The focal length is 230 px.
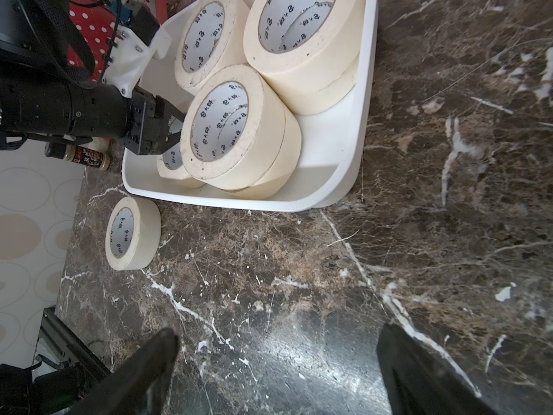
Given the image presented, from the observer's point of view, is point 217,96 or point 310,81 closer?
point 310,81

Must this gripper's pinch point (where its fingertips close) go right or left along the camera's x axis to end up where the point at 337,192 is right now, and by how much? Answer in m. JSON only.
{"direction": "right", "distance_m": 0.048}

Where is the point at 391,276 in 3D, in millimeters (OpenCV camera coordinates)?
(100, 55, 200)

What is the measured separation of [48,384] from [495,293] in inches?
25.95

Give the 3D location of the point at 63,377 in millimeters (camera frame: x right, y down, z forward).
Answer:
(-394, 293, 437)

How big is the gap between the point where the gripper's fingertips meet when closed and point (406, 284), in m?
0.146

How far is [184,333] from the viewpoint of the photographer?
33.0cm

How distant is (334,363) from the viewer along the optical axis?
8.48 inches

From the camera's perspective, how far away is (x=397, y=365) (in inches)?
3.20

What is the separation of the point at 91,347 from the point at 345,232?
22.03 inches

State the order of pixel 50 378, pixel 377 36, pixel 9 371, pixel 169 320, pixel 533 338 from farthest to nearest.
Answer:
pixel 50 378 → pixel 9 371 → pixel 169 320 → pixel 377 36 → pixel 533 338

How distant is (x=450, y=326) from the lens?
174 mm

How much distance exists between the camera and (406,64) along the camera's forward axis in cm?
22.0

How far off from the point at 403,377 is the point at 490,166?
0.175 meters

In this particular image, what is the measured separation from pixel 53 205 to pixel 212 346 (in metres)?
0.658

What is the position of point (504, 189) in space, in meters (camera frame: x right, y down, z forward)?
(0.168, -0.012, 0.169)

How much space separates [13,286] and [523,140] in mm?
976

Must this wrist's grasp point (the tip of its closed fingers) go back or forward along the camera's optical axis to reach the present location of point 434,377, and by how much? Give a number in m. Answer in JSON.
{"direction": "back", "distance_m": 0.029}

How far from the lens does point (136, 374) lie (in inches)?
2.75

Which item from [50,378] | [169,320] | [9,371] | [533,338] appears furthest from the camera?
[50,378]

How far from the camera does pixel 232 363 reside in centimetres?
27.8

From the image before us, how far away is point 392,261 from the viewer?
0.662 feet

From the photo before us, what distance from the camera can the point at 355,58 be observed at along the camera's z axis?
0.204 metres

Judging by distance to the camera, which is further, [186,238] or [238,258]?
[186,238]

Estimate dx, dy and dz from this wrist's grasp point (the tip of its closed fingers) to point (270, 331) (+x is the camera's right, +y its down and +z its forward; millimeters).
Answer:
(-8, 77, 161)

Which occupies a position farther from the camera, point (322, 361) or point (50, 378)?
point (50, 378)

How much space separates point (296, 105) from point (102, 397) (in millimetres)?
247
